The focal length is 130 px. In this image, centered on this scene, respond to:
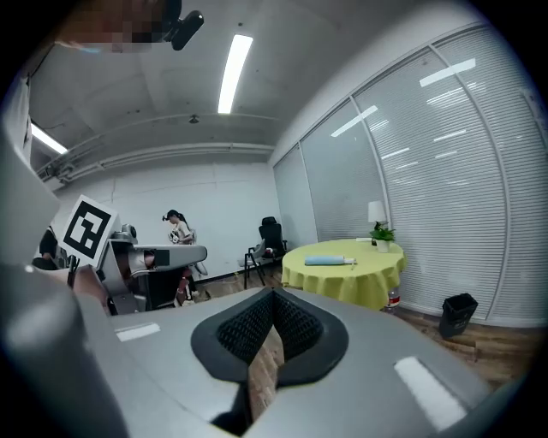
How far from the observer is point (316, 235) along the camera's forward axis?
6.596 feet

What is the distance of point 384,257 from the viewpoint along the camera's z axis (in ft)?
2.196

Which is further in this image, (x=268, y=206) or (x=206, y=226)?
(x=268, y=206)

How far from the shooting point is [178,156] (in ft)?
7.670

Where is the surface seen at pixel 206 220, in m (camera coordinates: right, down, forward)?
(-1.412, -0.008, 2.528)

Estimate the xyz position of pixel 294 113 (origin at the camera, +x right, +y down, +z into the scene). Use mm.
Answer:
(358, -1941, 1928)

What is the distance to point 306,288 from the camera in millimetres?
715

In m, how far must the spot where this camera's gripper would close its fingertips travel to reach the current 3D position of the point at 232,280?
2.715

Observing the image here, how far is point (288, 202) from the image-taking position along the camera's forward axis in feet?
8.578

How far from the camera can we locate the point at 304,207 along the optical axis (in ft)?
7.158

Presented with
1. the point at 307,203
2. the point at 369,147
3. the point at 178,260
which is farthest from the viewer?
the point at 307,203

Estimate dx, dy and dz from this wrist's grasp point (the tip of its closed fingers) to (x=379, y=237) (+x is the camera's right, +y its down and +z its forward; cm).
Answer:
(72.9, 6.2, 63.3)

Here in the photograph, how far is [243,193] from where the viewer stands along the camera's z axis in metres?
2.869

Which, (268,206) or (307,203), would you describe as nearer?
(307,203)

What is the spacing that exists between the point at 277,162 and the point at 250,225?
1538 mm

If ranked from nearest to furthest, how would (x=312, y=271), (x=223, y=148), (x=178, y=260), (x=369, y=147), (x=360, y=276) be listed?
(x=178, y=260)
(x=360, y=276)
(x=312, y=271)
(x=369, y=147)
(x=223, y=148)

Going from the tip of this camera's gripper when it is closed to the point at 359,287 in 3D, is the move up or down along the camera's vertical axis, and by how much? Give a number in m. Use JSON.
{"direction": "down", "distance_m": 0.289}

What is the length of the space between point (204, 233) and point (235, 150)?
1.871m

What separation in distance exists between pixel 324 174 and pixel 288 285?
1497mm

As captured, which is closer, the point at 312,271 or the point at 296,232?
the point at 312,271

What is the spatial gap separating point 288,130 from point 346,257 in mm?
2432

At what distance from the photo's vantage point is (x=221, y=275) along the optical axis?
2556 millimetres

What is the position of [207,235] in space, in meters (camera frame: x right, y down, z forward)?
(-1.389, 0.314, 2.515)

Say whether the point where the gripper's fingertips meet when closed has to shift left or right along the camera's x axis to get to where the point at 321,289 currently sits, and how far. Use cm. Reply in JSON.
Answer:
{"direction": "right", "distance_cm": 26.7}

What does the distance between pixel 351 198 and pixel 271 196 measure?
6.601ft

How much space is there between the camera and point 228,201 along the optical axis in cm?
272.7

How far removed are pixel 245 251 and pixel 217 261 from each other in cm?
63.3
